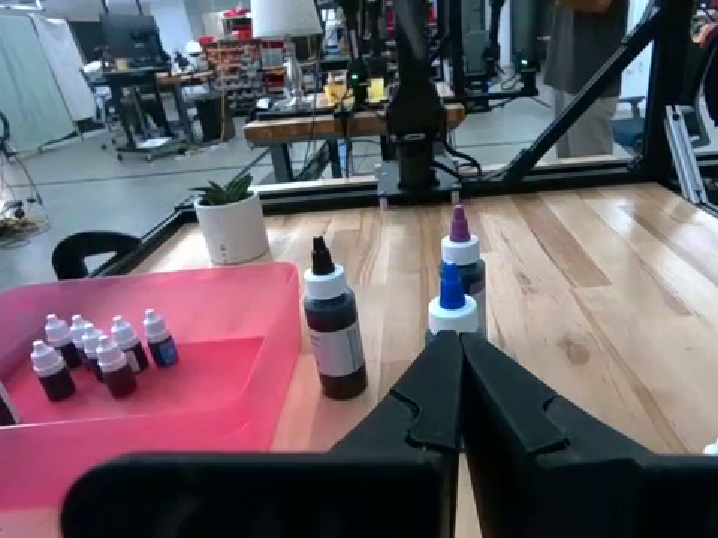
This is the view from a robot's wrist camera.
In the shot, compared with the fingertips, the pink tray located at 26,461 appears lower.
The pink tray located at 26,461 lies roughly 0.30 m from the fingertips.
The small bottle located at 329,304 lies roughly 0.23 m from the fingertips.
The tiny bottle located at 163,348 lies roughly 0.38 m from the fingertips.
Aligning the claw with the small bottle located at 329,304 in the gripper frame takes 0.07 m left and 0.08 m down.
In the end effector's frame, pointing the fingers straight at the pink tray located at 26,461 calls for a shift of 0.23 m left and 0.14 m down.
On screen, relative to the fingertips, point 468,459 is lower.
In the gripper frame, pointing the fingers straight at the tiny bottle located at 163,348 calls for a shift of 0.23 m left and 0.14 m down.
